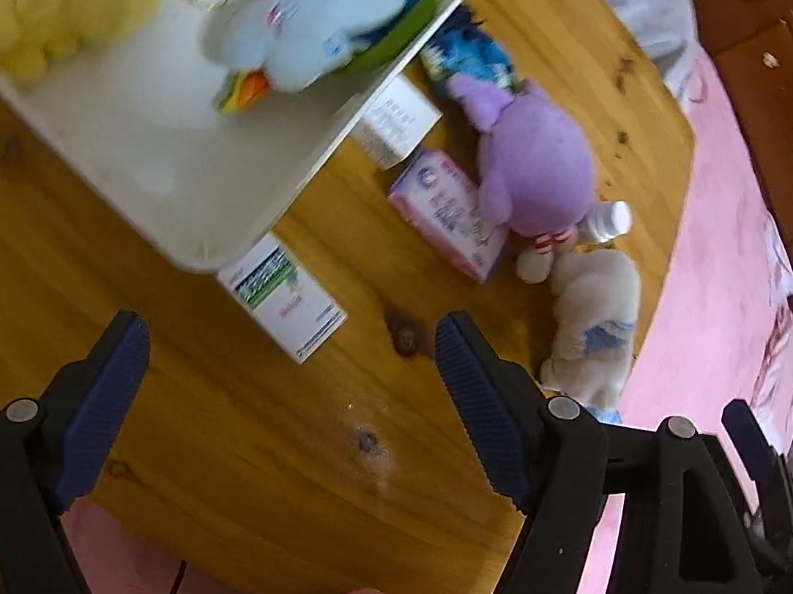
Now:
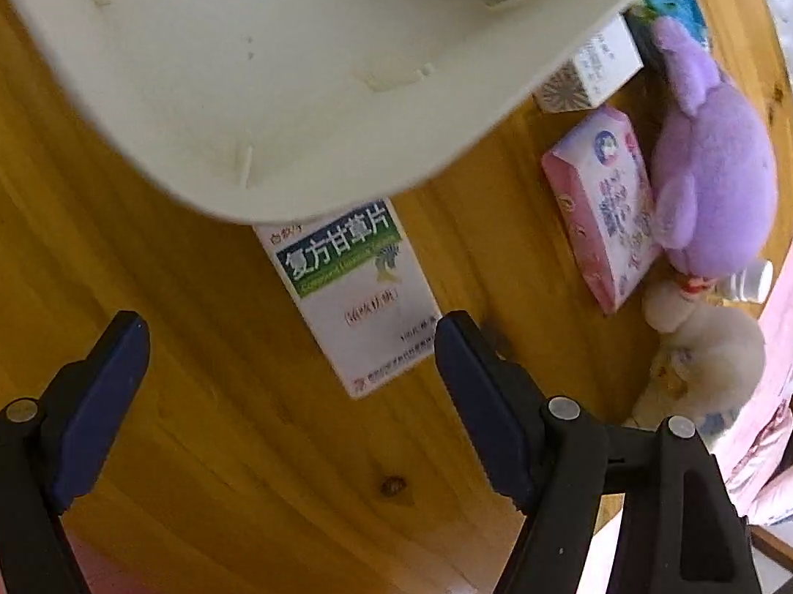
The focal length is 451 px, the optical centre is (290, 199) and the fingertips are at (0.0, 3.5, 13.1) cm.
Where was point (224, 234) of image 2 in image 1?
[202, 285]
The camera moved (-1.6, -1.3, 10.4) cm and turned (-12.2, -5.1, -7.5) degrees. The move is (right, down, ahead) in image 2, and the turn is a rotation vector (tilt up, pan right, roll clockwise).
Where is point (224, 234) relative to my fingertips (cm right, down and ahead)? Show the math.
Same point in image 1: (202, 285)
Lens distortion: too large to triangulate
Estimated depth ≈ 12.8 cm
Right of the camera = (x − centre x) × depth / focal length = (224 − 290) × 12.8 / 451 = -1.9 cm
Down from the camera = (y − centre y) × depth / focal length = (234 − 199) × 12.8 / 451 = 1.0 cm
Offset = (right, down, depth) − fingertips = (-1.9, 1.0, 12.8) − (0.0, 3.5, 13.1) = (-1.9, -2.5, -0.3) cm
Between the fingers? no
